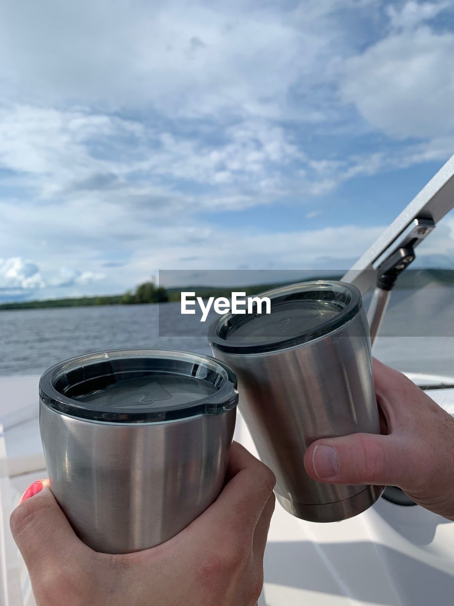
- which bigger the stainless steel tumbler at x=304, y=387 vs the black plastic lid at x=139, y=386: The stainless steel tumbler.
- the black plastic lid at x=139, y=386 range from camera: 36.2cm.
